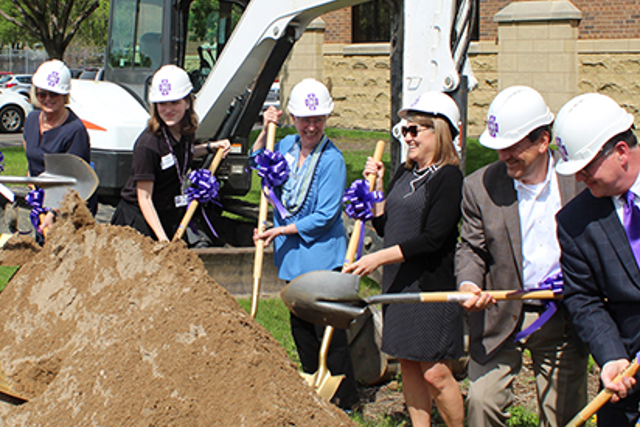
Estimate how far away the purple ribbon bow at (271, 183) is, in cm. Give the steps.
Opposite edges: (260, 151), (290, 216)
Real size ≈ 40.0 cm
Apparent size = √((290 − 260)² + (216 − 151)²) = 72 px
Focal length ≈ 820 px
Distance from the camera = focal length × real size ÷ apparent size = 820 × 40.0 ÷ 72 = 455.6 cm
